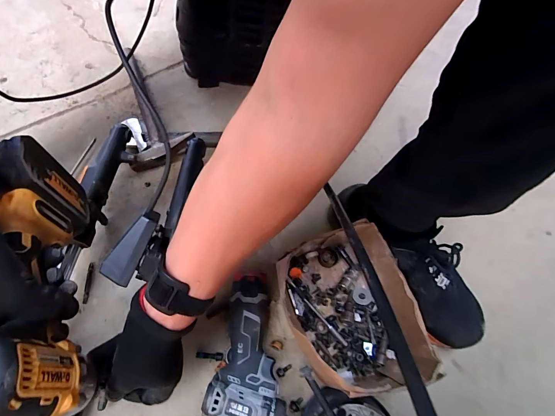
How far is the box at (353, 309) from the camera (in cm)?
41.9
